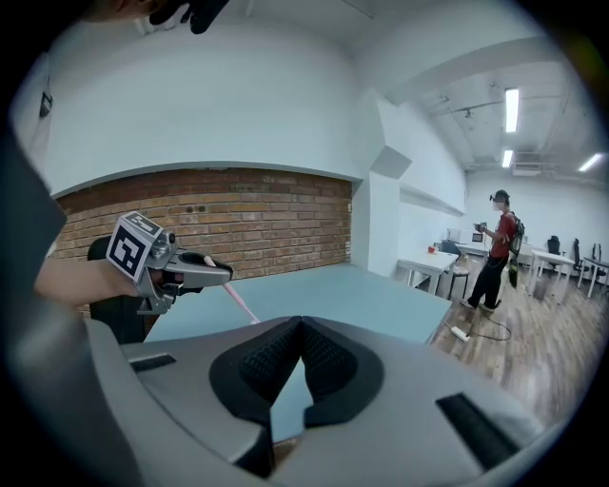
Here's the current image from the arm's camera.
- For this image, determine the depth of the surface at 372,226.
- That's 0.972 metres.
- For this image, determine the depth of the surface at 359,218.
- That's 1.047 metres.
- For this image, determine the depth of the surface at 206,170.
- That's 0.651 metres.
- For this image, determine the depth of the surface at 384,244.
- That's 1.044 metres.
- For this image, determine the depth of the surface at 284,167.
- That's 0.755 metres.
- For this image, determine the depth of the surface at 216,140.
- That's 0.548 metres.
